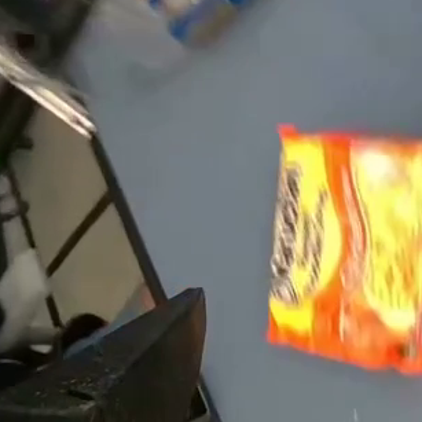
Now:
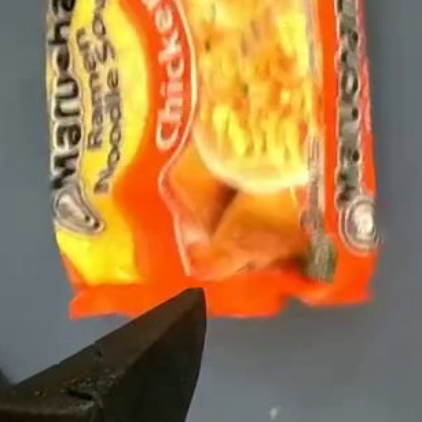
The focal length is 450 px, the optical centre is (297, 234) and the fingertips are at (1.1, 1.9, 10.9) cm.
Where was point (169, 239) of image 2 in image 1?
[333, 322]
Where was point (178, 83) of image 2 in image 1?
[354, 255]
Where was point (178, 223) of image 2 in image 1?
[342, 316]
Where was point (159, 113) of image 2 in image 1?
[340, 265]
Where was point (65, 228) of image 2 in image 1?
[276, 300]
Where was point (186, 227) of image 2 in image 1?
[346, 320]
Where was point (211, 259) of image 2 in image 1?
[356, 337]
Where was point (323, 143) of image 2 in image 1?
out of view
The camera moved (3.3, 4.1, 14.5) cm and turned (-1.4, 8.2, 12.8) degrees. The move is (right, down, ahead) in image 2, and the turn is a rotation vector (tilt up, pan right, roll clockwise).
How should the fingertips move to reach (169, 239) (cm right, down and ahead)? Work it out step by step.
Match in image 1: (333, 322)
Lens distortion: small
Corrected for the turn = (333, 322) rotated by (1.4, -8.2, -12.8) degrees = (286, 307)
Parallax in x = 286 - 169 = 117 px
Pixels from centre = 286 - 297 = -11 px
Depth = (focal length * move right - pixels from centre * move ahead) / parallax = (450 * 3.3 - (-11) * 14.5) / 117 = (1485 - (-159.5)) / 117 = 1644.5 / 117 = 14.1 cm
Right of the camera = (x - centre x) * depth / focal length = (169 - 297) * 14.1 / 450 = -4.0 cm
Down from the camera = (y - centre y) * depth / focal length = (239 - 234) * 14.1 / 450 = 0.2 cm
Offset = (right, down, depth) - fingertips = (-4.0, 0.2, 14.1) - (1.1, 1.9, 10.9) = (-5.1, -1.7, 3.2) cm
Between the fingers? no
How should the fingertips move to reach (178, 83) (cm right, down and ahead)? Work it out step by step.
Match in image 1: (354, 255)
Lens distortion: small
Corrected for the turn = (354, 255) rotated by (1.4, -8.2, -12.8) degrees = (292, 238)
Parallax in y = 238 - 83 = 155 px
Pixels from centre = 238 - 234 = 4 px
Depth = (focal length * move down - pixels from centre * move ahead) / parallax = (450 * 4.1 - 4 * 14.5) / 155 = (1845 - 58) / 155 = 1787 / 155 = 11.5 cm
Right of the camera = (x - centre x) * depth / focal length = (178 - 297) * 11.5 / 450 = -3.0 cm
Down from the camera = (y - centre y) * depth / focal length = (83 - 234) * 11.5 / 450 = -3.9 cm
Offset = (right, down, depth) - fingertips = (-3.0, -3.9, 11.5) - (1.1, 1.9, 10.9) = (-4.1, -5.8, 0.6) cm
Between the fingers? no
